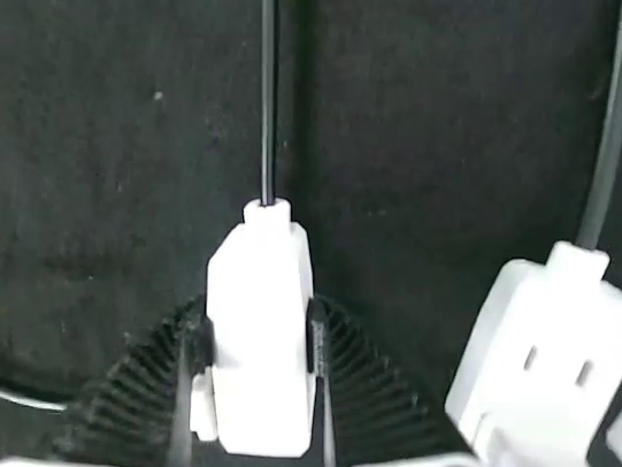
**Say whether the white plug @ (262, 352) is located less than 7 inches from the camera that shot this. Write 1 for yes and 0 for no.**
1

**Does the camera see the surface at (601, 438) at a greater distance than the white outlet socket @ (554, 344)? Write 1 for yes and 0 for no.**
1

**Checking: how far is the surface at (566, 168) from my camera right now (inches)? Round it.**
5 inches

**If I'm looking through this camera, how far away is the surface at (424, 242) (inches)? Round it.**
5 inches

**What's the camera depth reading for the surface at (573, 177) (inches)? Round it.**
5 inches

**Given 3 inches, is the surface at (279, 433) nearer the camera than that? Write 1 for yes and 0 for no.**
0

